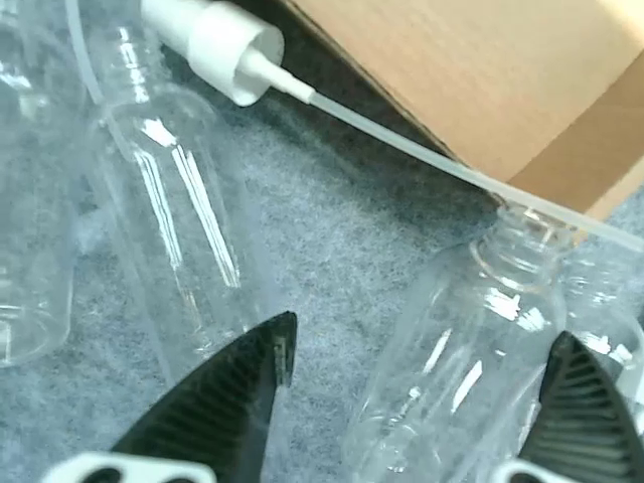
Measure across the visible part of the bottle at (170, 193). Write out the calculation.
Physical size: about 4.9 cm
Endpoints: (109, 218), (240, 166)
Apparent size = sqrt((240 - 109)^2 + (218 - 166)^2) = 141 px
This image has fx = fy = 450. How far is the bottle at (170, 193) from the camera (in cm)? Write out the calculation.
Depth = focal length * physical size / apparent size = 450 * 4.9 / 141 = 15.6 cm
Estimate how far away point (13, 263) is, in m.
0.159
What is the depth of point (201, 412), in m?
0.090
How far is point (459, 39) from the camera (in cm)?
14.6
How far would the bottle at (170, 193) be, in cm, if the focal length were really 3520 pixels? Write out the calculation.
Depth = focal length * physical size / apparent size = 3520 * 4.9 / 141 = 122.3 cm
